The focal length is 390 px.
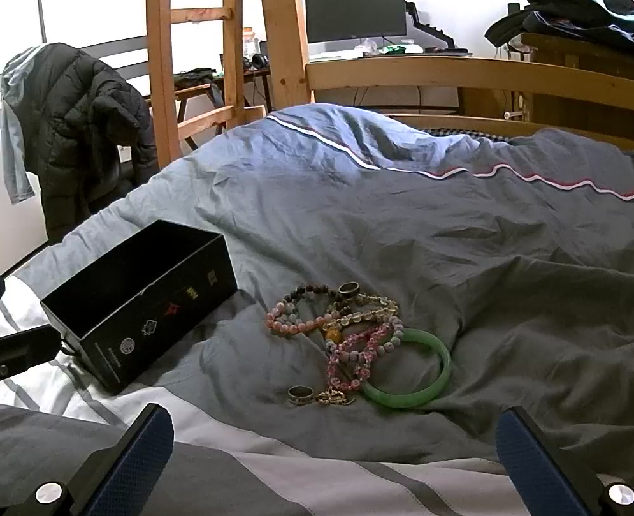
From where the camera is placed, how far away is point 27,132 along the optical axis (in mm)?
1191

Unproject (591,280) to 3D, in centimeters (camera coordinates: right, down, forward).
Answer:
(24.6, 1.4, 29.2)

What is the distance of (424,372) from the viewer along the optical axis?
0.908 ft

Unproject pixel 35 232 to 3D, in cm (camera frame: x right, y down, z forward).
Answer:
(-160.3, -19.4, 183.1)

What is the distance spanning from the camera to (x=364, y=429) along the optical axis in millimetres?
243

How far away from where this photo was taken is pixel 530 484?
2.90 inches

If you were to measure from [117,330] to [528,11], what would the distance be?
1202 mm

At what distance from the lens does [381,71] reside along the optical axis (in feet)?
2.752

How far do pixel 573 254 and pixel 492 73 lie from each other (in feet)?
1.900

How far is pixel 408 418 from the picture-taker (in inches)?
9.73

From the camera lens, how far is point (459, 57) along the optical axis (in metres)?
0.752

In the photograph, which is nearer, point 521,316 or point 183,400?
point 183,400

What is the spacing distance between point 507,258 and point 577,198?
0.220 m

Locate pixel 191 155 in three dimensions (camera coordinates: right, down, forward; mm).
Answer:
(-203, -168, 605)

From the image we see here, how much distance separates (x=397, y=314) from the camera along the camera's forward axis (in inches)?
13.48

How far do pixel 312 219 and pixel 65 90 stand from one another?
127.8 cm

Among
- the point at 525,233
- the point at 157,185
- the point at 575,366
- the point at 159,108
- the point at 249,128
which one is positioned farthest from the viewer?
the point at 159,108

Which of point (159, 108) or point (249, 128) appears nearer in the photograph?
point (249, 128)

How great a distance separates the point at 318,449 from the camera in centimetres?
22.4

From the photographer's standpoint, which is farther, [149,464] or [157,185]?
[157,185]

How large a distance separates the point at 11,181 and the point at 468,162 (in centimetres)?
162.3

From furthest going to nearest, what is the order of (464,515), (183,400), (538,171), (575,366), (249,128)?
(249,128) > (538,171) > (183,400) > (575,366) > (464,515)

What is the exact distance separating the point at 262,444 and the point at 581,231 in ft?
1.311
